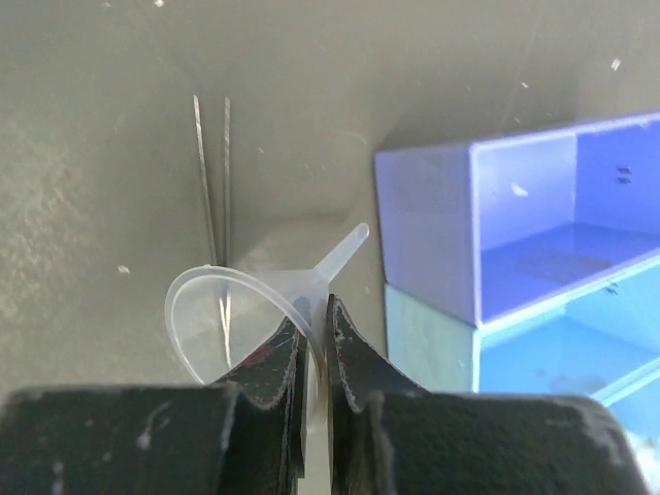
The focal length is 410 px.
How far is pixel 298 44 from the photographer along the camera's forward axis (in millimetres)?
179

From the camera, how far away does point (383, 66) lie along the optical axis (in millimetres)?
199

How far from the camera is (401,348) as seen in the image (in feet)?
0.718

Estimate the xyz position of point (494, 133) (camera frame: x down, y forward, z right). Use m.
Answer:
(-0.070, 0.240, 0.098)

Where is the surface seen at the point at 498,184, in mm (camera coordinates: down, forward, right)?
(-41, 246, 103)

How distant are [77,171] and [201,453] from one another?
15.7 centimetres

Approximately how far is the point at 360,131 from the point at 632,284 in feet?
0.662

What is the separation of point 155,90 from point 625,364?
0.974ft

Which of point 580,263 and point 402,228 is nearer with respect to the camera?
point 402,228

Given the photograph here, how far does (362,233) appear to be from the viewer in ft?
0.690

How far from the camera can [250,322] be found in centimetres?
19.5

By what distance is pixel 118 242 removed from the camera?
165 millimetres

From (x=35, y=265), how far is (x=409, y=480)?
0.569 ft

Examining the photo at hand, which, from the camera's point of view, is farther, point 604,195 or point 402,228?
point 604,195

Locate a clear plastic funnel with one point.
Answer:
(242, 315)

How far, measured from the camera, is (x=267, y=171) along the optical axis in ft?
0.609

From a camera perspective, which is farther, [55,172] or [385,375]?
[55,172]

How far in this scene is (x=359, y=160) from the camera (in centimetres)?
20.5
